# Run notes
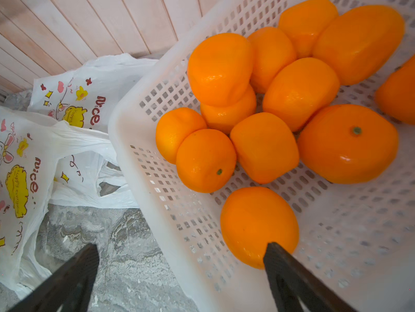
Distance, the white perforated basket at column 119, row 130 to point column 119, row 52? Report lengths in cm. Approximately 31.8 centimeters.
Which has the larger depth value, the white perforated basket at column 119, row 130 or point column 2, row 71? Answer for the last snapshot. Point column 2, row 71.
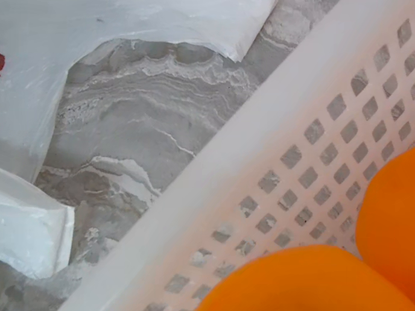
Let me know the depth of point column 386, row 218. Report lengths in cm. Approximately 13.2 centimeters.
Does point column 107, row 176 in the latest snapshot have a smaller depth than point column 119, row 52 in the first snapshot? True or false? True.
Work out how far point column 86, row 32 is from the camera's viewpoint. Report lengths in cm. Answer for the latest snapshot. Approximately 31.1 centimeters.
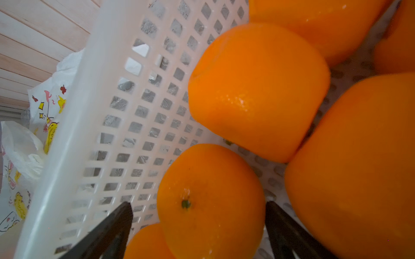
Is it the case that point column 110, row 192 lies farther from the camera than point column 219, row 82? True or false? True.
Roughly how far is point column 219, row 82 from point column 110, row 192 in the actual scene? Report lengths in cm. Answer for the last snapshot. Approximately 11.5 centimeters.
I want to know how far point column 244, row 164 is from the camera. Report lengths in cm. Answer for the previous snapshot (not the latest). Approximately 12.4 centimeters.
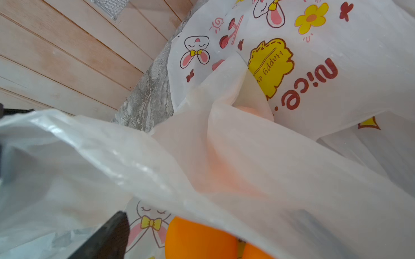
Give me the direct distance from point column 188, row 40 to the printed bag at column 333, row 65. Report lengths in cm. Approximately 28.0 centimeters.
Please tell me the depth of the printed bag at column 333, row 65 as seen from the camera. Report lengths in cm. Approximately 18.7 centimeters.
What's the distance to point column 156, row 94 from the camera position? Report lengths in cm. Approximately 43.1 centimeters.
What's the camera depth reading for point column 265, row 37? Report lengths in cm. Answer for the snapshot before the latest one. Approximately 6.7 centimeters.
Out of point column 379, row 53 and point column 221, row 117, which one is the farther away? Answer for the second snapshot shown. Point column 221, row 117.
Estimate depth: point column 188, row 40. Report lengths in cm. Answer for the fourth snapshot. Approximately 38.0 centimeters.
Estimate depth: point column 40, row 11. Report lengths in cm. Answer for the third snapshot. Approximately 25.5 centimeters.
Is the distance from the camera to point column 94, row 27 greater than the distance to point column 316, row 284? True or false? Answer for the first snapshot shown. True.
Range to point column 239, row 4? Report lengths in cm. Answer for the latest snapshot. Approximately 31.3 centimeters.
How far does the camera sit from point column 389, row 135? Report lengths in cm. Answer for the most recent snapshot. Approximately 16.5 centimeters.
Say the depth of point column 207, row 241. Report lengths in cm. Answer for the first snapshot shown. Approximately 17.8 centimeters.
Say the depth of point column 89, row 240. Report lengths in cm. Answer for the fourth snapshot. Approximately 7.3 centimeters.
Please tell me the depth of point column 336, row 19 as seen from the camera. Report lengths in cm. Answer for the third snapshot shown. Approximately 6.6 centimeters.
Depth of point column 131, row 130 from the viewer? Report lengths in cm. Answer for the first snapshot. Approximately 20.7 centimeters.
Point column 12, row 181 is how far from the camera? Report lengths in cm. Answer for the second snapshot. Approximately 26.8 centimeters.
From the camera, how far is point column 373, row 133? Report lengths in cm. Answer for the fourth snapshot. Approximately 17.2 centimeters.
